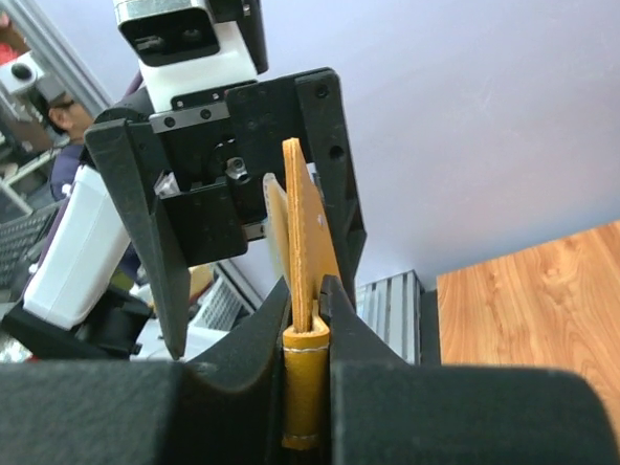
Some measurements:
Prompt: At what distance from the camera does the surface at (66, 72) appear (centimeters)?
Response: 65.8

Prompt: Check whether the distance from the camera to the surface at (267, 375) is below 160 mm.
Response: Yes

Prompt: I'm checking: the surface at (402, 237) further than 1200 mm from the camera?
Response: No

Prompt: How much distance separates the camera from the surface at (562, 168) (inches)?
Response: 24.4

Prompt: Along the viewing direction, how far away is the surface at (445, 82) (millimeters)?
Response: 589

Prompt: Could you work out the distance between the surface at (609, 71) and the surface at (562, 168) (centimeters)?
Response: 13.7

